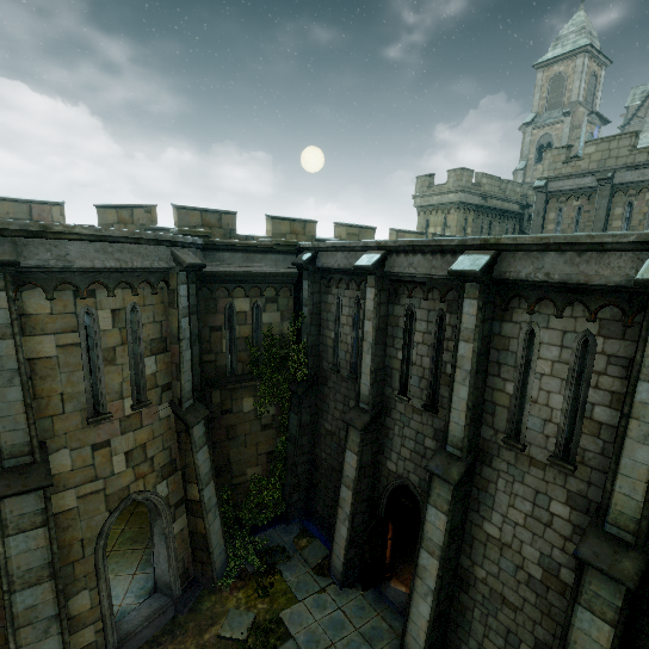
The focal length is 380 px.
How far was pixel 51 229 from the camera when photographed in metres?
7.48

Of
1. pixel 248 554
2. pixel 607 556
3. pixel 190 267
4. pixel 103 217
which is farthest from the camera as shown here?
pixel 103 217

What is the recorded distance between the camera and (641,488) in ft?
18.5

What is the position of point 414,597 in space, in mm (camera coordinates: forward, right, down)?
(8954, 2211, 6702)

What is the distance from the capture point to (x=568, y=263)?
6626mm

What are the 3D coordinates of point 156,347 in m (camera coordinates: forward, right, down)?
(10.03, -4.36, 0.63)

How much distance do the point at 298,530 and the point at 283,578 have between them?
224 centimetres

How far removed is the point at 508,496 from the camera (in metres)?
7.89

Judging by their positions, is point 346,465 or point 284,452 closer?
point 346,465

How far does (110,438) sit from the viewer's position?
9.04 m

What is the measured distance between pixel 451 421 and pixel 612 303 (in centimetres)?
393

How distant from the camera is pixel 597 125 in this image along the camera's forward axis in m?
41.4

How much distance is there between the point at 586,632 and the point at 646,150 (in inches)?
812

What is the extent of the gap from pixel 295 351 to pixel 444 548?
7992mm

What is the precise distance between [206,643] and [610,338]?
12005 millimetres

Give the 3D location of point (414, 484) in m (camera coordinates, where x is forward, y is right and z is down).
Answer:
(10.06, 2.44, 4.37)

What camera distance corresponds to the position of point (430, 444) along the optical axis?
9.66 meters

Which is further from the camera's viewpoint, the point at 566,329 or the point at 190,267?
the point at 190,267

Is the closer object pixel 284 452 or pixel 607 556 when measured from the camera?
pixel 607 556

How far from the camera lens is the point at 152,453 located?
32.8 ft

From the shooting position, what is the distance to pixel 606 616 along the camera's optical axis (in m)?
5.77

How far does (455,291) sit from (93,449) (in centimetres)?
910

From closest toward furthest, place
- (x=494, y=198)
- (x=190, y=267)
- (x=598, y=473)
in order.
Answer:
(x=598, y=473) < (x=190, y=267) < (x=494, y=198)
